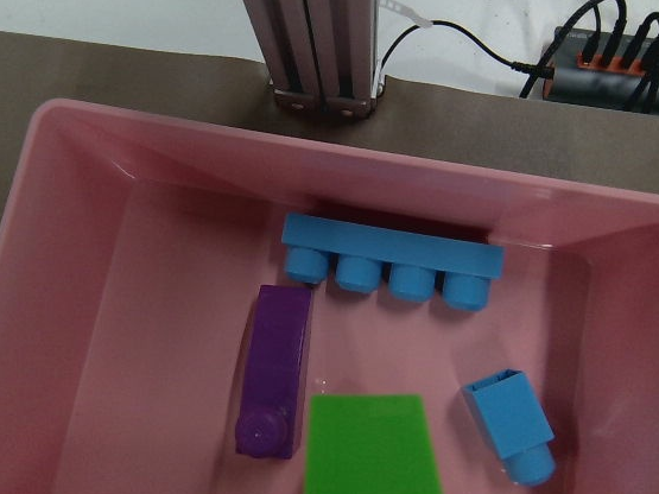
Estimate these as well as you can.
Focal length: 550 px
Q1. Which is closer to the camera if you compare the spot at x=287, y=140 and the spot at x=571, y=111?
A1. The spot at x=287, y=140.

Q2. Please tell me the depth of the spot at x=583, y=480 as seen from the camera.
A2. 0.300 m.

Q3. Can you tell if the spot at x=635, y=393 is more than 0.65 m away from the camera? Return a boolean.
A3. False

